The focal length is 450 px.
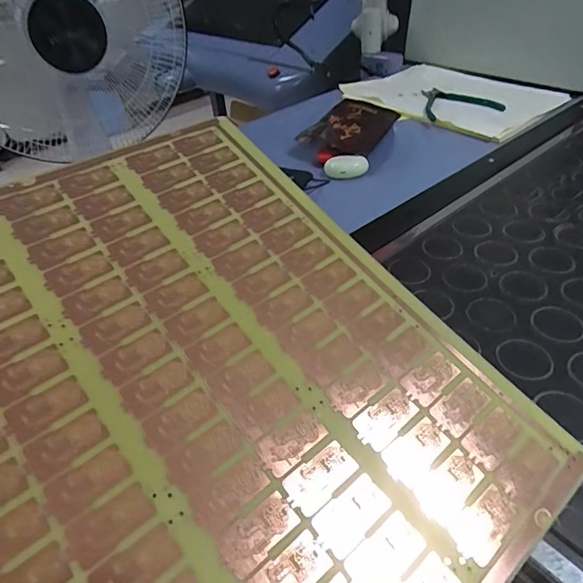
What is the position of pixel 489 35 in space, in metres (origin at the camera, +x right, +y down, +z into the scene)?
(0.438, -0.568, 0.988)

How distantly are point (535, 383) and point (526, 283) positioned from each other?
12.2cm

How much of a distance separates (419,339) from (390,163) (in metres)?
0.392

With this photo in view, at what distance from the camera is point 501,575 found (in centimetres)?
23.7

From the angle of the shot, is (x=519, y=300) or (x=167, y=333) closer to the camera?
(x=167, y=333)

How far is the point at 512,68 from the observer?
1.050 meters

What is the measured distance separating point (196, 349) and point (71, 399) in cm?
7.9

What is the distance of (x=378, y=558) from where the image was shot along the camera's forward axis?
0.238 meters

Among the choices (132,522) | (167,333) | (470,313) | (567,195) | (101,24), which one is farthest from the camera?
(101,24)

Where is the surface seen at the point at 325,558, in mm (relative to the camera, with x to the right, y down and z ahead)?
(18, 141, 236)

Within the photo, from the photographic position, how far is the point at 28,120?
930 mm

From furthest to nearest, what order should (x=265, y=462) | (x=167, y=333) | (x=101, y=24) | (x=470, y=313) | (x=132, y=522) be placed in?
(x=101, y=24)
(x=470, y=313)
(x=167, y=333)
(x=265, y=462)
(x=132, y=522)

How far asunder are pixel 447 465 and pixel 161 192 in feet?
0.947

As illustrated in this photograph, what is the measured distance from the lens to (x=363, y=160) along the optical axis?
65.2 cm

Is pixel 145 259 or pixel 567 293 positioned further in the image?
pixel 567 293

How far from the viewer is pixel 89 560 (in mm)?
224

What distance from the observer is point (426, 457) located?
27.3 cm

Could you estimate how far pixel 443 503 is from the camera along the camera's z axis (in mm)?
258

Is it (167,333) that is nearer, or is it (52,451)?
(52,451)

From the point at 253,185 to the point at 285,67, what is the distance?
3.856 ft

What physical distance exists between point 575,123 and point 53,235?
733 millimetres

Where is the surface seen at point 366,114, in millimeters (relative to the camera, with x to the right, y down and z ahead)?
(123, -292, 736)

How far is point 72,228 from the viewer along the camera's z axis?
0.329m
